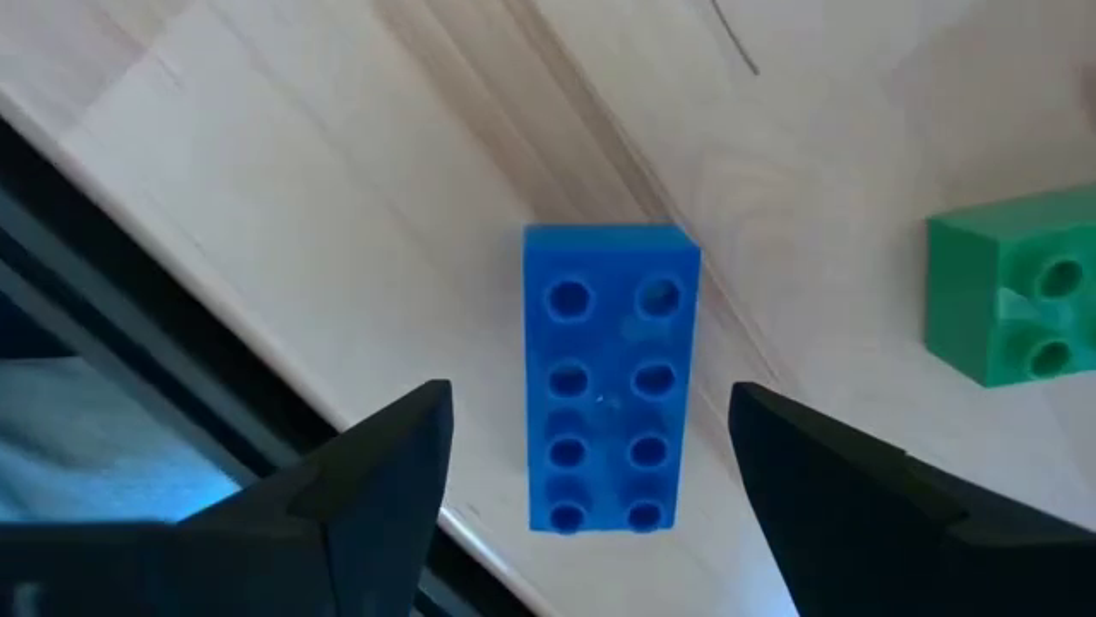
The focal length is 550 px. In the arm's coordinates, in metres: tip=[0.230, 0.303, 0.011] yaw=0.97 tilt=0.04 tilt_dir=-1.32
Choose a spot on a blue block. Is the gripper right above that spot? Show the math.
Blue block: pixel (607, 381)
Spot straight below the gripper: (600, 398)
Gap right in the picture ~ 0.000 m
Gap up in the picture ~ 0.006 m
Picture right, in the arm's axes = (cos(yaw), sin(yaw)) = (cos(0.97), sin(0.97)) = (0.565, 0.825)
Picture up, in the arm's axes = (-sin(yaw), cos(yaw)) = (-0.825, 0.565)
Move = gap right * picture right + gap up * picture up = 0.000 * (0.565, 0.825) + 0.006 * (-0.825, 0.565) = (-0.005, 0.003) m
New position = tip + move = (0.230, 0.303) + (-0.005, 0.003) = (0.225, 0.306) m
Length of the move = sqrt((-0.005)**2 + 0.003**2) = 0.006 m
Lined up (within 0.02 m)? 0.006 < 0.02, so yes
